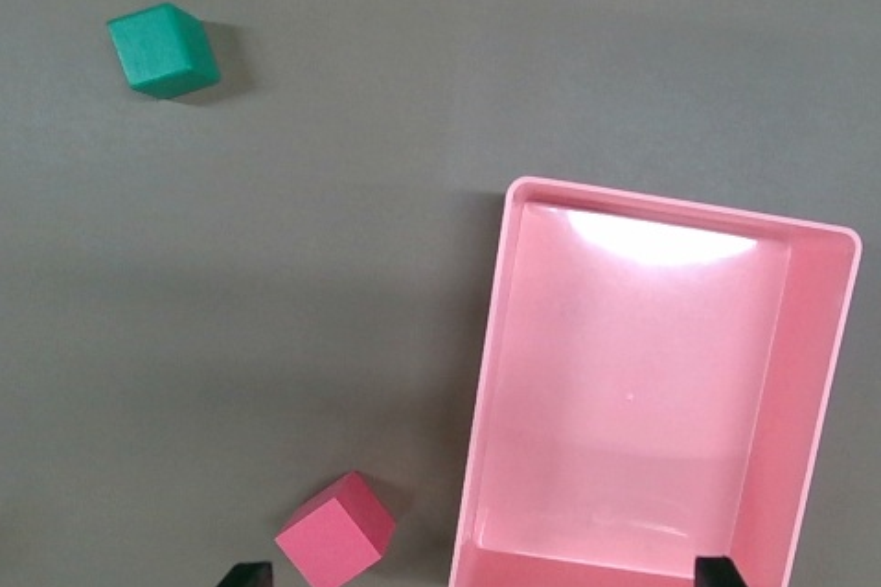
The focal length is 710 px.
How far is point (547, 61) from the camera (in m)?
0.553
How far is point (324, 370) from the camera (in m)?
0.586
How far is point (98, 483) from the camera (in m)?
0.600
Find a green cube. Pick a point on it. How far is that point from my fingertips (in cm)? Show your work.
Where the fingertips would meet: at (485, 571), depth ≈ 16.4 cm
Green cube: at (162, 43), depth ≈ 50.3 cm
Ahead = object depth − fingertip depth = 50.3 − 16.4 = 33.9 cm
Right of the fingertips ≈ -25.3 cm
Down from the fingertips ≈ -25.2 cm
Distance = √(ahead² + right² + down²) = √(33.9² + (-25.3)² + (-25.2)²) = 49.2 cm
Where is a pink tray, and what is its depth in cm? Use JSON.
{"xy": [664, 332], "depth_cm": 57.9}
